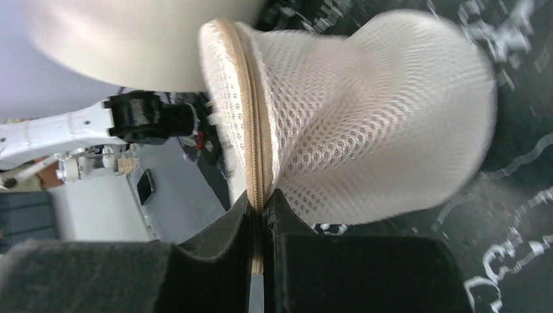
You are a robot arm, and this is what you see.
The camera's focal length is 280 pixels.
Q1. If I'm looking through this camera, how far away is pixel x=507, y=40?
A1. ~7.8 inches

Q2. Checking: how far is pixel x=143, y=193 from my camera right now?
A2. ~33.5 inches

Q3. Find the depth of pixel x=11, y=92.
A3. ~24.0 inches

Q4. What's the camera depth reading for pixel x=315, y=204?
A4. ~6.1 inches

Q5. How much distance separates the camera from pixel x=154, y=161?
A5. ~30.6 inches

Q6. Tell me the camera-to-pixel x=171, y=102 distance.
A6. ~23.9 inches

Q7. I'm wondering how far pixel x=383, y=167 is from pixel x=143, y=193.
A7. ~32.8 inches

